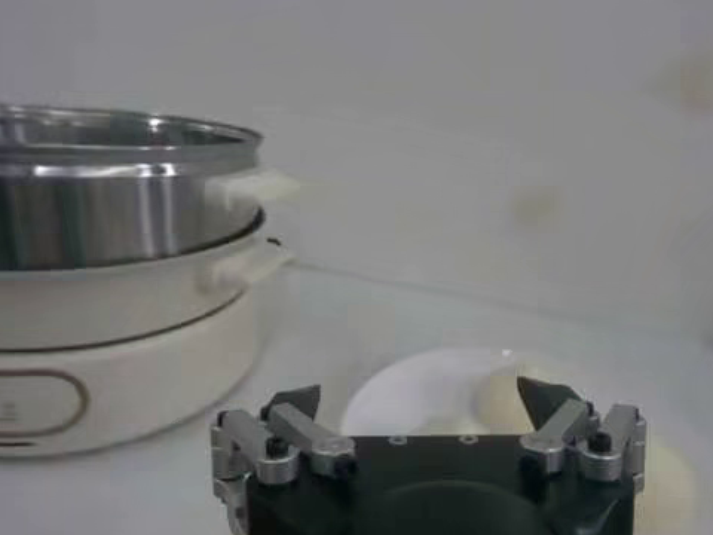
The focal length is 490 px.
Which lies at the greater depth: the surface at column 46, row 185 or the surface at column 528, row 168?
The surface at column 528, row 168.
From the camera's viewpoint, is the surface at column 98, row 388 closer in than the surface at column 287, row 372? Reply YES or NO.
YES.
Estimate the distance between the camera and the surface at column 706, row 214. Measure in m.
0.559 m.
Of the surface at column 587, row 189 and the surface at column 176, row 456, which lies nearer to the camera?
The surface at column 176, row 456.
